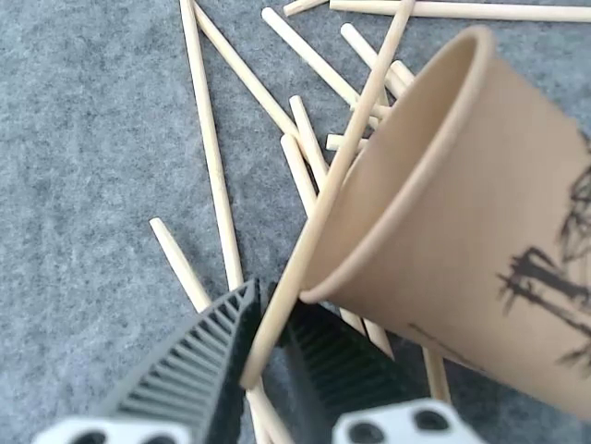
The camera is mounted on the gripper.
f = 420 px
The distance from the camera to the point at <560, 336> is 8.2 cm.
From the camera's viewpoint, the farther of the point at <526, 141> and the point at <328, 27> is the point at <328, 27>.
Comparing how far the point at <90, 182> and the point at <557, 186> are from the camera, the farther is the point at <90, 182>.
From where the picture was taken, the point at <287, 212> is about 16.1 cm away.
